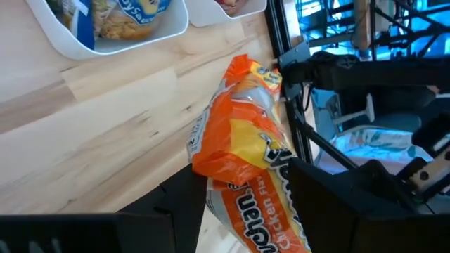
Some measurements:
horizontal and vertical TCP correction for the packet seen at [240, 150] - left: 5 millimeters, then up: 16 millimeters
